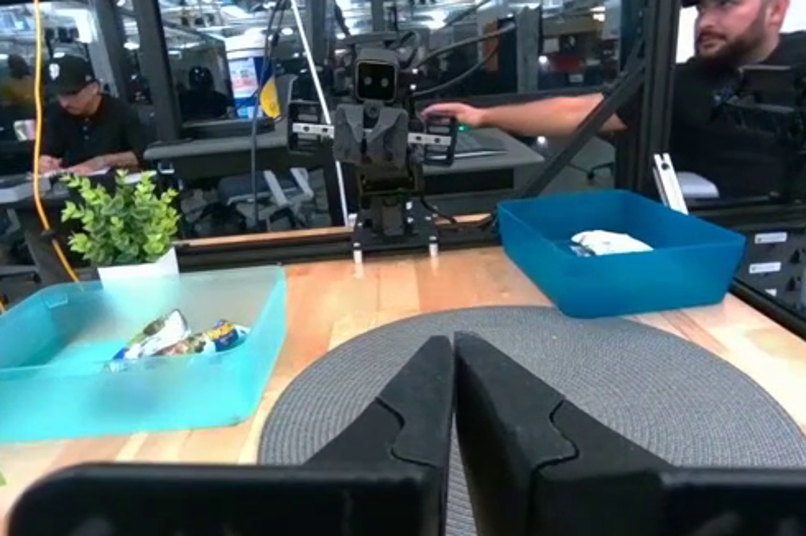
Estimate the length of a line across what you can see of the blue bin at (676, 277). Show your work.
Physical span ~ 23.9 cm
Opposite edges: (516, 261), (743, 240)
Span in pixels = sqrt((743 - 516)**2 + (261 - 240)**2) = 228 px
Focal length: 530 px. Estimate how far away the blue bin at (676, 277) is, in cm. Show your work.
Depth = focal length * physical span / span in pixels = 530 * 23.9 / 228 = 55.6 cm
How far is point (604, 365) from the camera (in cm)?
44.7
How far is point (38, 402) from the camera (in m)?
0.40
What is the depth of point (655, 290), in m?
0.53
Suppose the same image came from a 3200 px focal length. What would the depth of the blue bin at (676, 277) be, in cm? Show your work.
Depth = focal length * physical span / span in pixels = 3200 * 23.9 / 228 = 335.4 cm
